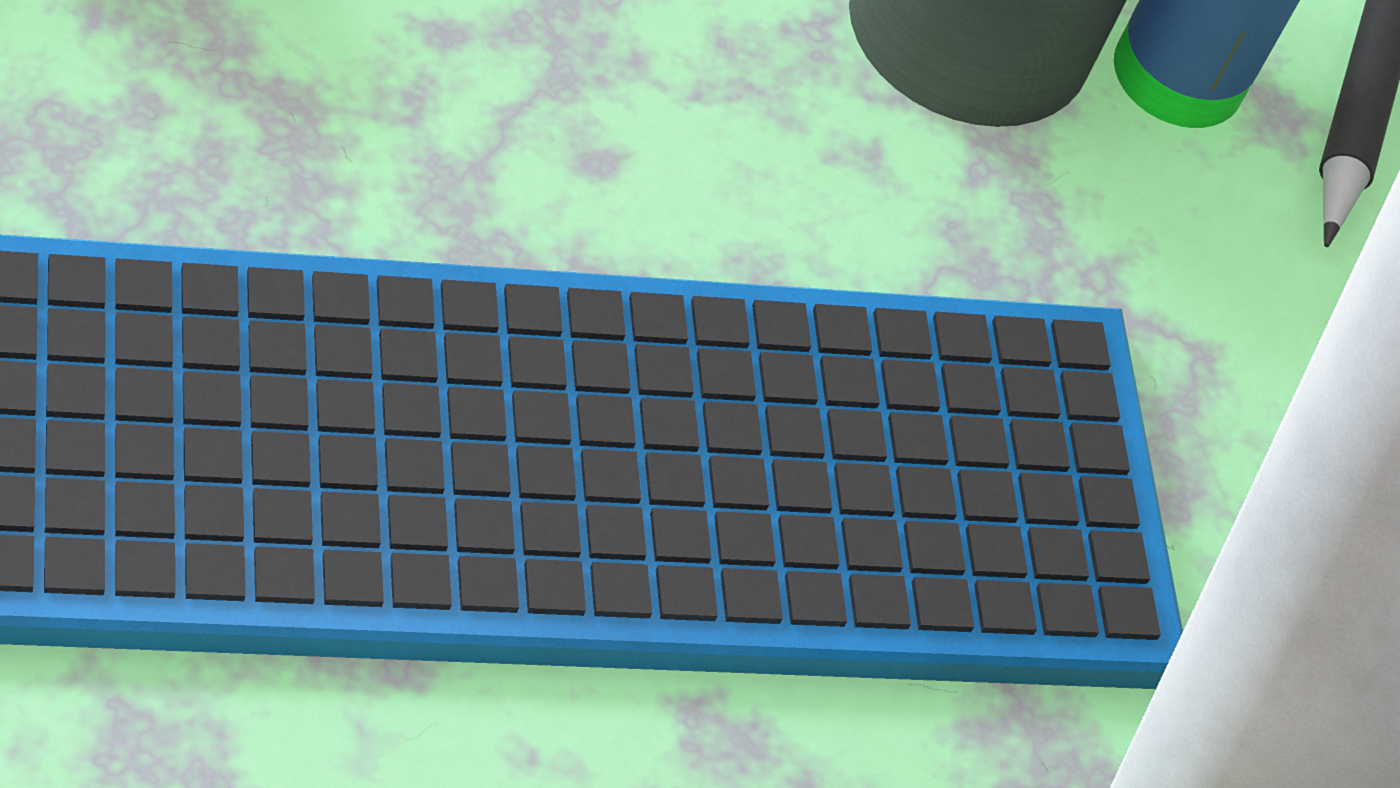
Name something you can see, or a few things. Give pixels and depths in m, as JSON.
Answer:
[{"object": "keyboard", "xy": [570, 470], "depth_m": 1.028}]

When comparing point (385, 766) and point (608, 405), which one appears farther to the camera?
point (608, 405)

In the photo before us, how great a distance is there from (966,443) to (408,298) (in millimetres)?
170

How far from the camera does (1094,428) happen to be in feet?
3.549

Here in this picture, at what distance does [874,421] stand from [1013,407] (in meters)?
0.045

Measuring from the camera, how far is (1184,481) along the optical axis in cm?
110.0

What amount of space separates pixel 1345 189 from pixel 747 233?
20.1 centimetres

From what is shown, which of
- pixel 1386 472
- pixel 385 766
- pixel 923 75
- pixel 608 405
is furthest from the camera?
pixel 923 75

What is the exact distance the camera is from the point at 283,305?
3.403 feet

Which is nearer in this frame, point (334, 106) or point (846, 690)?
point (846, 690)

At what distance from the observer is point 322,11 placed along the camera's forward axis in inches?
44.28

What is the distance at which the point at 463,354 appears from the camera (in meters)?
1.043

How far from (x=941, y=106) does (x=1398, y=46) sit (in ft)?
0.539

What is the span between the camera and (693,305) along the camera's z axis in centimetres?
107.3

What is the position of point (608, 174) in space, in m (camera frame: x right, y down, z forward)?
(-0.028, -0.068, 1.115)

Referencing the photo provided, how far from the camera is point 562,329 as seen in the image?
1060 mm

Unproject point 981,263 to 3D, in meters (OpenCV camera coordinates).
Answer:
(0.088, -0.041, 1.130)

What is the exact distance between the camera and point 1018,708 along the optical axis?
103.9cm
